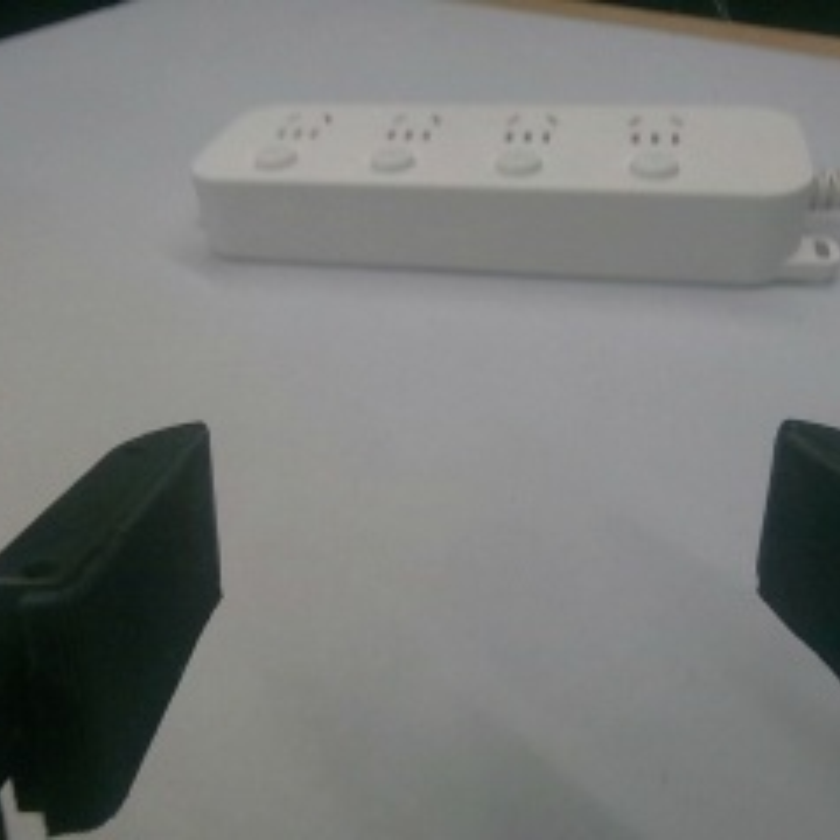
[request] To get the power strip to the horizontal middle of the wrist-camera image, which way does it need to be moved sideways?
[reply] Left.
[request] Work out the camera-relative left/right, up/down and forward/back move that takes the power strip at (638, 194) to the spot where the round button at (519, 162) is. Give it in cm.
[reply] 3.3 centimeters left / 1.4 centimeters up / 1.5 centimeters forward.
